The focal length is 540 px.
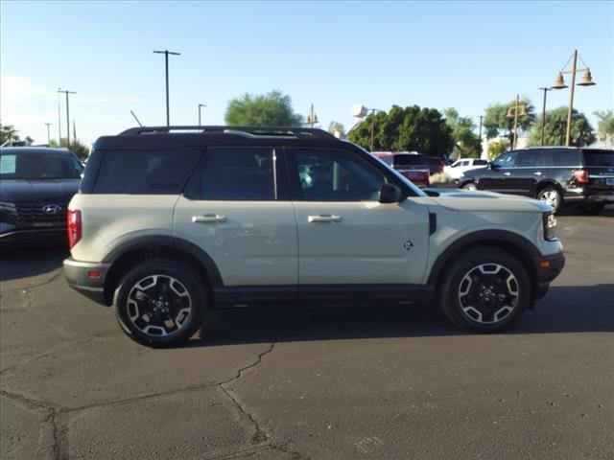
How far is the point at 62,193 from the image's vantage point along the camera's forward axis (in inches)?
335

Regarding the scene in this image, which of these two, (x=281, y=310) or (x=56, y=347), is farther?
(x=281, y=310)

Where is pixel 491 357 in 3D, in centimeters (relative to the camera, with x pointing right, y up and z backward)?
(148, -103, -435)

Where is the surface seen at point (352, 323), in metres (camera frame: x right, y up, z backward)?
(0.45, -0.92, -5.32)

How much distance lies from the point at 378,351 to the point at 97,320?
294 centimetres

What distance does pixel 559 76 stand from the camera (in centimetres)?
2253

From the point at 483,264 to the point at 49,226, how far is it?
254 inches

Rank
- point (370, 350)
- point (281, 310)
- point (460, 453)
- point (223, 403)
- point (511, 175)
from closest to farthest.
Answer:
point (460, 453) → point (223, 403) → point (370, 350) → point (281, 310) → point (511, 175)

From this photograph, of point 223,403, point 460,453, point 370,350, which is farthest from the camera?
point 370,350

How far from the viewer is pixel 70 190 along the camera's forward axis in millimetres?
8656

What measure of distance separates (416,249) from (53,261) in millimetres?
6390

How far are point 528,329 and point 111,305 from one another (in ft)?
12.6

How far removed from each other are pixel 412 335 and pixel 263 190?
188 centimetres

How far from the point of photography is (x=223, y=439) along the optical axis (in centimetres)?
318

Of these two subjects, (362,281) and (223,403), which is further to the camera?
(362,281)

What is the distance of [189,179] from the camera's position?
183 inches

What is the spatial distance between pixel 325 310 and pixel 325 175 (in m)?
1.67

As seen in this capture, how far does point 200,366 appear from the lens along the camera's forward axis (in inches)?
170

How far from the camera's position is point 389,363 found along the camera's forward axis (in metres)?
4.27

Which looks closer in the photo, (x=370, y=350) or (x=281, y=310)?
(x=370, y=350)

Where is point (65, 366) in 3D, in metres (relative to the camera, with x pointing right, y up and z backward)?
(-1.96, -1.11, -4.40)

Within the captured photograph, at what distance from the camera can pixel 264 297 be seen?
15.4 ft

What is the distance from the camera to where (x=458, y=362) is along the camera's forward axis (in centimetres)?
426
